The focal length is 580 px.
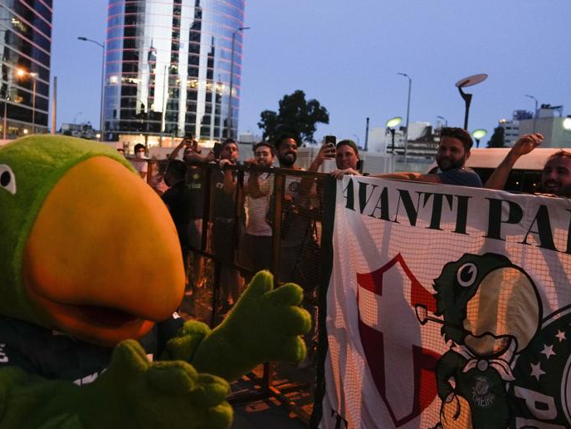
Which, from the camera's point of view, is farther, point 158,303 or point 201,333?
point 201,333

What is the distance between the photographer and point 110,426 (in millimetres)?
1457

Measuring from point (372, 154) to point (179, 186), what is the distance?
91.6ft

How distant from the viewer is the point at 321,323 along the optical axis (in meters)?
4.43

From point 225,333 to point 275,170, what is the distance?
118 inches

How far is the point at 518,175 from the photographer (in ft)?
40.3

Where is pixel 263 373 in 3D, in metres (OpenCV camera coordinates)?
(-0.21, 1.48, 5.40)

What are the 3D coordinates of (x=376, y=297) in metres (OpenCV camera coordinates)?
(0.58, 0.53, 3.75)

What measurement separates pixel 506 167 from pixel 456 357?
1961mm

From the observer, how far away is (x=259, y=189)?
5.50 m

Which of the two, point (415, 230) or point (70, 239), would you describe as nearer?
point (70, 239)

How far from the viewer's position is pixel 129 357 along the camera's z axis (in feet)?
4.60

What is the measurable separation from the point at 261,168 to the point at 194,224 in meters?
1.80

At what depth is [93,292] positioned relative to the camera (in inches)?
69.1

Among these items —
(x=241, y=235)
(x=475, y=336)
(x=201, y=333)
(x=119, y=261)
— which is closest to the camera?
(x=119, y=261)

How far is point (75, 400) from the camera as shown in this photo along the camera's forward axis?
5.05 ft

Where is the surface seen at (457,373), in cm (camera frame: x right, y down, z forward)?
(91, 85, 315)

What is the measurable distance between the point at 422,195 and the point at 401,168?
32955 mm

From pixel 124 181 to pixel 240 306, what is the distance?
59 centimetres

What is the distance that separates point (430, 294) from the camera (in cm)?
335

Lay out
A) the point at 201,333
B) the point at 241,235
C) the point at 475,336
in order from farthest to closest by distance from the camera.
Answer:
the point at 241,235 → the point at 475,336 → the point at 201,333

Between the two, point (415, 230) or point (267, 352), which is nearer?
point (267, 352)

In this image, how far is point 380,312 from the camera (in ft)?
12.1
